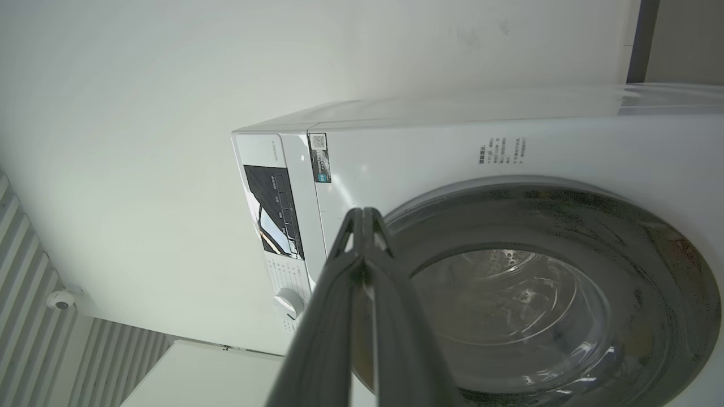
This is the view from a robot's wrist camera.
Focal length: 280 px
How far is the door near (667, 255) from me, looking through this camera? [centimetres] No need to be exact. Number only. 28
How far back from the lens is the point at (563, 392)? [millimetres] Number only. 427
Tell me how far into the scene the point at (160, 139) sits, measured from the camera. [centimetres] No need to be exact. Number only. 109
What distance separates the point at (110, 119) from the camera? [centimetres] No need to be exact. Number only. 110
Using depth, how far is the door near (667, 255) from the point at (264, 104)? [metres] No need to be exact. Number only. 1.02
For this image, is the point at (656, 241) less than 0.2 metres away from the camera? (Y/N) N
